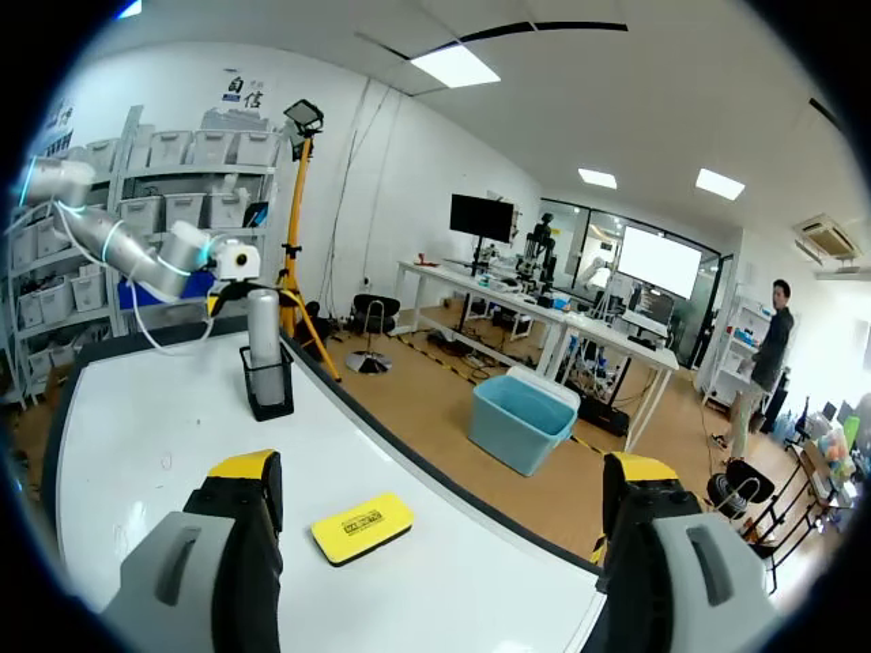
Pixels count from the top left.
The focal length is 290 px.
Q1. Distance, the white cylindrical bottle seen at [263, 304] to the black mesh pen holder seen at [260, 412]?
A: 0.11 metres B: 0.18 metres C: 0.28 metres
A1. B

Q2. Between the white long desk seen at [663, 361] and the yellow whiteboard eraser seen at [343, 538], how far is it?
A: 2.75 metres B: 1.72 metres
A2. B

